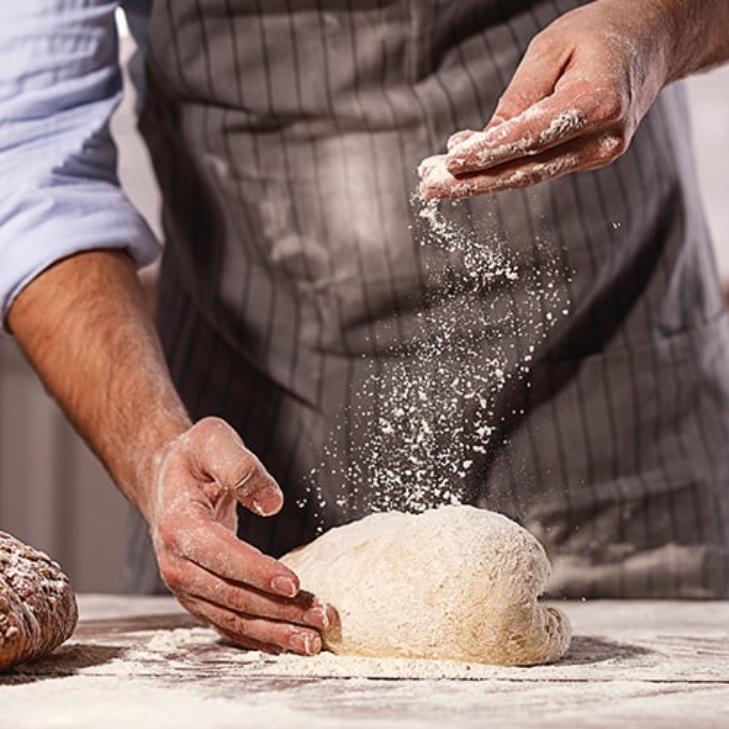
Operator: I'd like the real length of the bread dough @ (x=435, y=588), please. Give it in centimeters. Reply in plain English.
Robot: End to end, the bread dough @ (x=435, y=588) spans about 22 cm.
